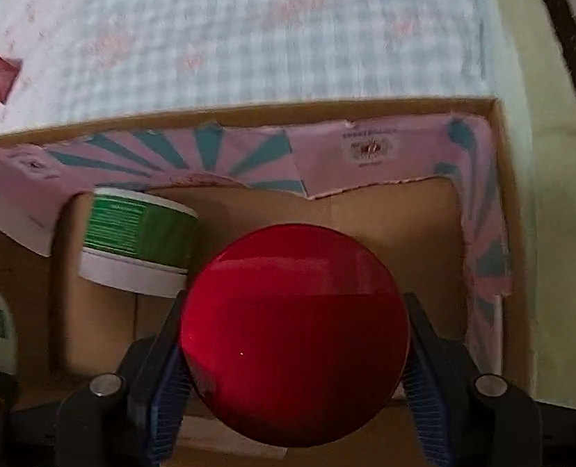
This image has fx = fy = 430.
Query: Depth of the green-labelled tub at (138, 234) from the viewer?
Result: Approximately 0.231m.
Query: How far from the camera would you say the red-lidded jar at (294, 334) is?
Result: Approximately 0.091m.
Query: For the spot at pixel (76, 322) and the spot at pixel (156, 358), how much farther from the camera is the first?
Result: Approximately 0.194m.
Query: How far off is the spot at pixel (251, 451) from whoever took this picture?
Result: Approximately 0.180m.
Query: Could you figure out which of the spot at pixel (430, 263) and the spot at pixel (505, 392) is farther away?
Result: The spot at pixel (430, 263).
Query: what depth is the spot at pixel (522, 361) at
Result: Approximately 0.147m.
